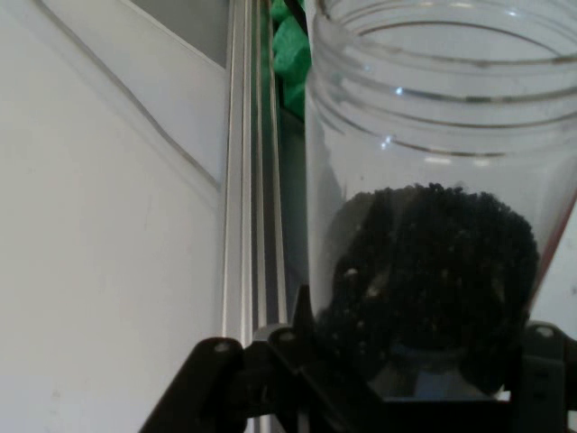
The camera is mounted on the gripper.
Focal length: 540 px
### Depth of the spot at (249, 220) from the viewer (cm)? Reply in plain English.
62.1 cm.

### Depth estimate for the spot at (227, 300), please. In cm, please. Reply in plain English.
Close to 58.7 cm.

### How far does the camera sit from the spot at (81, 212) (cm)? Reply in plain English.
I'd estimate 56.5 cm.

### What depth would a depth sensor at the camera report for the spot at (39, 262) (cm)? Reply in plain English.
50.4 cm or so.

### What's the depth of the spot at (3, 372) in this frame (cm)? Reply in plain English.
It's about 43.6 cm away.

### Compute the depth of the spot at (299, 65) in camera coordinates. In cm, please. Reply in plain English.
Somewhere near 81.3 cm.

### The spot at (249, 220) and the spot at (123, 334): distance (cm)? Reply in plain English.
18.3 cm

